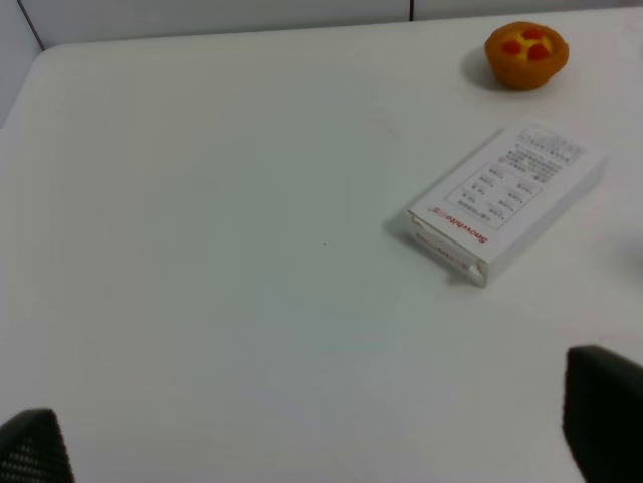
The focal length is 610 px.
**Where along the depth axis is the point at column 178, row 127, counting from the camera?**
The scene depth at the point at column 178, row 127 is 59.3 centimetres.

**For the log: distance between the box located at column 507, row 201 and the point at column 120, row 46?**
The distance separating the box located at column 507, row 201 and the point at column 120, row 46 is roughly 47.0 centimetres.

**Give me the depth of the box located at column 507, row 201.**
In this image, the depth of the box located at column 507, row 201 is roughly 45.7 centimetres.

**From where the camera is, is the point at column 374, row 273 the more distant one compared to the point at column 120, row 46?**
no

